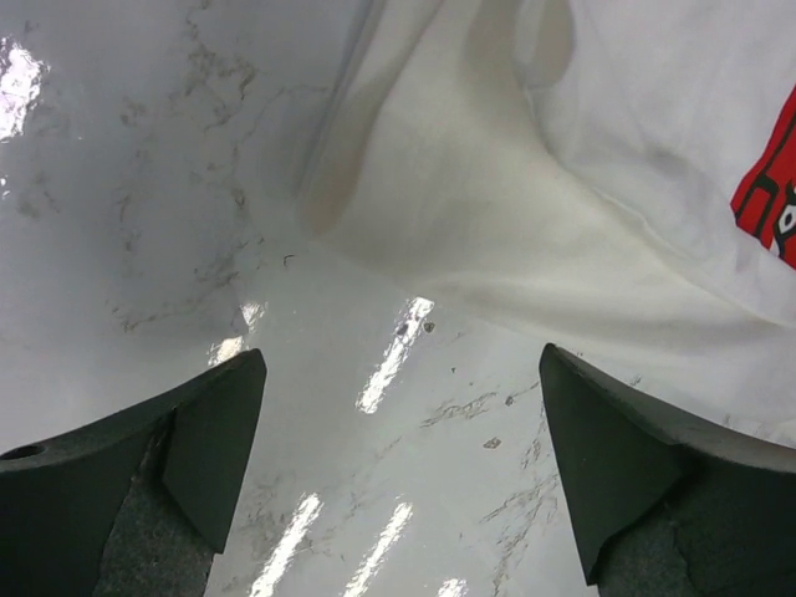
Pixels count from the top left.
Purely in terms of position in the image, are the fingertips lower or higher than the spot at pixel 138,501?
The fingertips are higher in the image.
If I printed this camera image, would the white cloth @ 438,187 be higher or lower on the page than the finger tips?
The white cloth @ 438,187 is higher in the camera image.
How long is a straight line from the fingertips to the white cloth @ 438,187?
The gap is 2.6 inches.
